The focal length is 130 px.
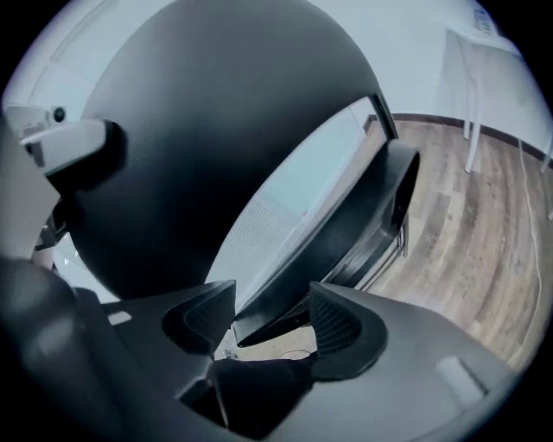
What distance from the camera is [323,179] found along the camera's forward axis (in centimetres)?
100.5

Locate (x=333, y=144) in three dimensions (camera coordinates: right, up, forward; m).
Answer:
(0.483, 0.599, 0.902)

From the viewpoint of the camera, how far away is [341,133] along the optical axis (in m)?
0.894

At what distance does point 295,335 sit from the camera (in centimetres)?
68.9

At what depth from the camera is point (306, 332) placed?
0.661 m

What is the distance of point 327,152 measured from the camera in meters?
0.908

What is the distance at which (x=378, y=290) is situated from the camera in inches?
20.20

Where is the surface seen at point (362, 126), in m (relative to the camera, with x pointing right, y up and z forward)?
(0.855, 0.895, 0.947)

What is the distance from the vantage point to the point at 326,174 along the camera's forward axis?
3.268ft

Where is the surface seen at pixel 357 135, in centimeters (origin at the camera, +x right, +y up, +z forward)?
(79.3, 79.1, 98.2)

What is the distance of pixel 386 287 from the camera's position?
1.610 feet

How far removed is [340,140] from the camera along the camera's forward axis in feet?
3.009

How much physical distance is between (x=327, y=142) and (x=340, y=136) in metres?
0.186
